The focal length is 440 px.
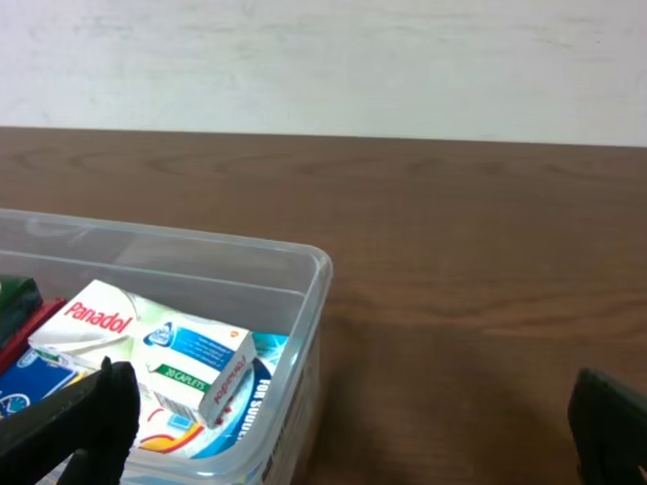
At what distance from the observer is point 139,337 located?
24.8cm

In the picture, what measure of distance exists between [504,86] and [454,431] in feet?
1.464

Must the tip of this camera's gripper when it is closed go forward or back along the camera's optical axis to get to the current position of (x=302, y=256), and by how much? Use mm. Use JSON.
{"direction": "forward", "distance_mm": 157}

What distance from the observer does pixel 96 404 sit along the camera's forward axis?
0.277ft

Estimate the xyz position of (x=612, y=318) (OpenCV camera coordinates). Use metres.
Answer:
(0.218, 0.058, 0.314)

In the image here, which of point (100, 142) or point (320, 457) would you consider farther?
point (100, 142)

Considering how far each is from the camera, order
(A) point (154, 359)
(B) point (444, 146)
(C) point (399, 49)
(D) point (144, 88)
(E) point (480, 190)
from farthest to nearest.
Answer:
(D) point (144, 88), (B) point (444, 146), (C) point (399, 49), (E) point (480, 190), (A) point (154, 359)

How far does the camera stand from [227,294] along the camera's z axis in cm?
28.8

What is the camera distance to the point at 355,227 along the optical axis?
0.432 m

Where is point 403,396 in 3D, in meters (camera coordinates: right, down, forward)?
(0.051, 0.098, 0.276)

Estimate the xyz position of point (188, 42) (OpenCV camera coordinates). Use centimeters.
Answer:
(-17.5, -26.0, 57.8)

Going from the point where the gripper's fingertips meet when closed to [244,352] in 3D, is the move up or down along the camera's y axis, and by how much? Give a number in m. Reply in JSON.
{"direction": "down", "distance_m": 0.027}

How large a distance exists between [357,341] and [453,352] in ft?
0.222

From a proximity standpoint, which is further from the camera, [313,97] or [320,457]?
[313,97]

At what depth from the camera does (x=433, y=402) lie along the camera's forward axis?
0.888ft

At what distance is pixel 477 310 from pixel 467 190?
0.623 feet

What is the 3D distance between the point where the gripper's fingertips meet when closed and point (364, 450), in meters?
0.177

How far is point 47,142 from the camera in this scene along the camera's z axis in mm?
649

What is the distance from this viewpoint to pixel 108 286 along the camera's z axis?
11.31 inches

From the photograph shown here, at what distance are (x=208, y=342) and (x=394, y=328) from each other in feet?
0.461

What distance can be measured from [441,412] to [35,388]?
0.779ft

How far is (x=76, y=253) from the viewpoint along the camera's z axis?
0.299m

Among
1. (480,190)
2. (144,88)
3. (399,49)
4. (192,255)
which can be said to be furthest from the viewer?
(144,88)

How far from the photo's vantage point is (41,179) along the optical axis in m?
0.553

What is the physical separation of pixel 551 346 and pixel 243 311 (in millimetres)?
215

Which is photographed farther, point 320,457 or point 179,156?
point 179,156

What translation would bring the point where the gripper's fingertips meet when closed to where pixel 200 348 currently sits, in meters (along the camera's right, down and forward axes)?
(-0.072, 0.022, 0.146)
